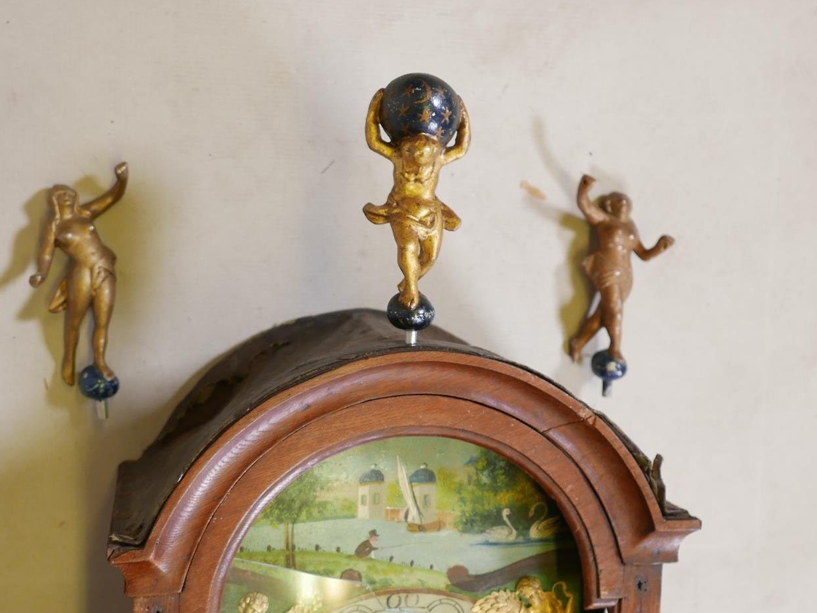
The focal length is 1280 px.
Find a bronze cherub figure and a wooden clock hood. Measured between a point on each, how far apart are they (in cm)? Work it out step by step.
Bronze cherub figure: pixel (415, 179), depth: about 83.1 cm
Wooden clock hood: pixel (362, 380), depth: about 79.9 cm
Offset in the image plane: about 13.3 cm
Depth offset = 83.1 - 79.9 = 3.2 cm
Straight-line distance = sqrt(offset in the image plane^2 + depth offset^2) = sqrt(13.3^2 + 3.2^2) = 13.7 cm
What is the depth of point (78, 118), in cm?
97.7
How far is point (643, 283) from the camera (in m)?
1.087
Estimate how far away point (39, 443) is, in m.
0.999
